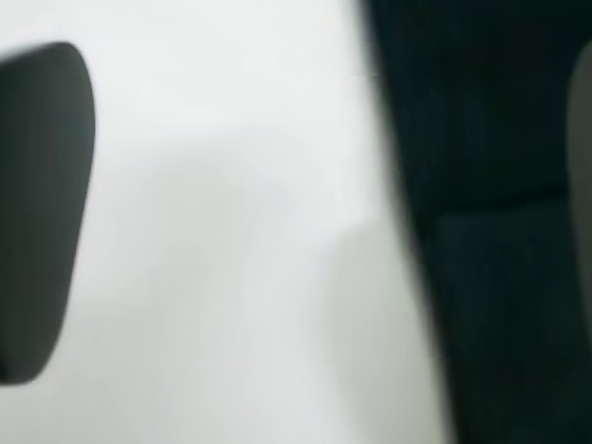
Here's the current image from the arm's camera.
Q1. Is the point at <59, 279> less than 6 cm away from where the picture was taken?
A1. no

Q2. How much farther away does the point at <94, 361> sit than the point at <415, 299>? Tell me briefly.
A2. In this image, the point at <94, 361> is behind the point at <415, 299> by roughly 4.6 cm.

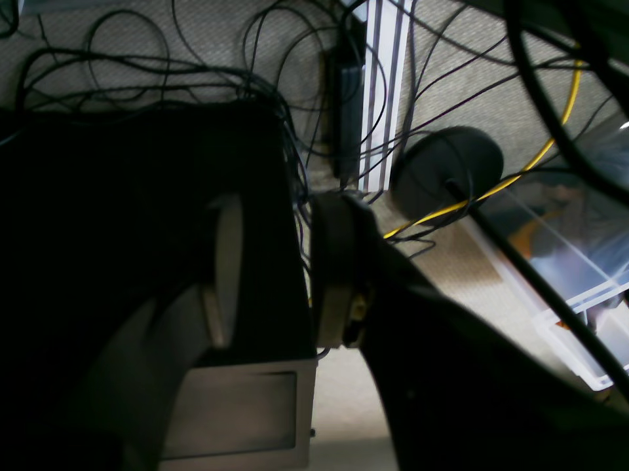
Q3. Is the point at <443, 48> less than 92 cm away from where the picture was taken?
A3. yes

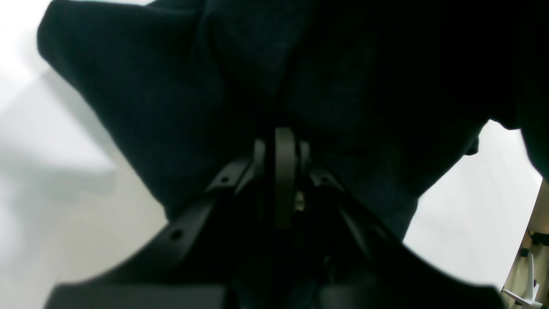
Q4. Is the point at <12, 28> less than 22 cm away from where the picture was taken?
A4. yes

